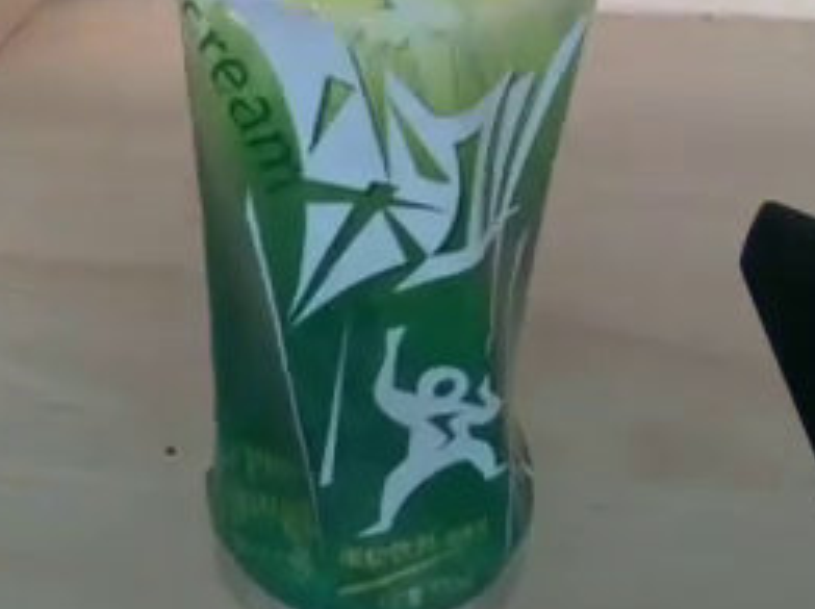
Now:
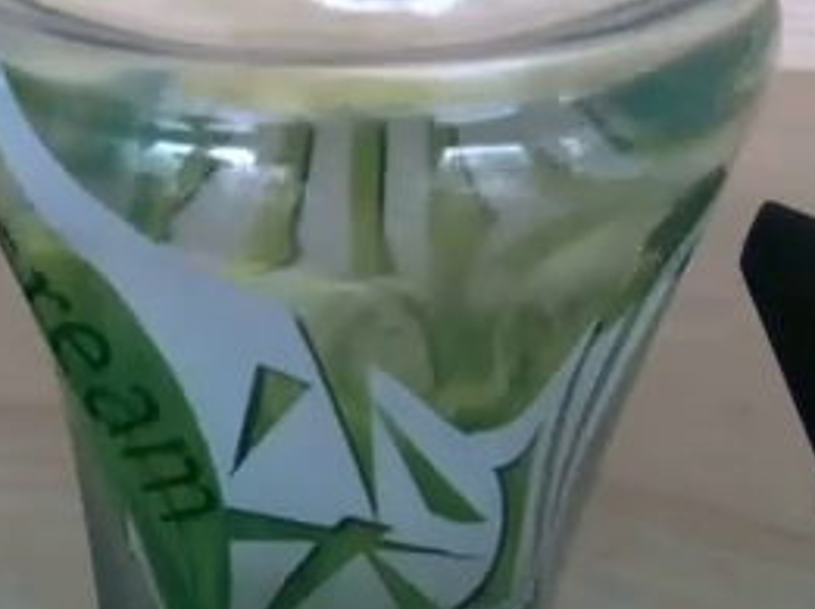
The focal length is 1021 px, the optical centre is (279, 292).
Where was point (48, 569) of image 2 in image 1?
[144, 376]
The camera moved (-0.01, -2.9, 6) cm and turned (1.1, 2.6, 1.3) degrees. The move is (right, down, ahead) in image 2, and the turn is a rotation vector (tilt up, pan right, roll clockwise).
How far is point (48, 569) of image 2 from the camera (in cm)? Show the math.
In image 1: (144, 376)
Lens distortion: small
Without the rotation = (144, 376) rotated by (-1.1, -2.6, -1.3) degrees = (98, 400)
Parallax in y = 400 − 569 = -169 px
Pixels from centre = 400 − 292 = 108 px
Depth = (focal length × move down − pixels from centre × move ahead) ÷ parallax = (1021 × (-2.9) − 108 × 6) ÷ (-169) = (-2960.9 − 648) ÷ (-169) = -3608.9 ÷ (-169) = 21.4 cm
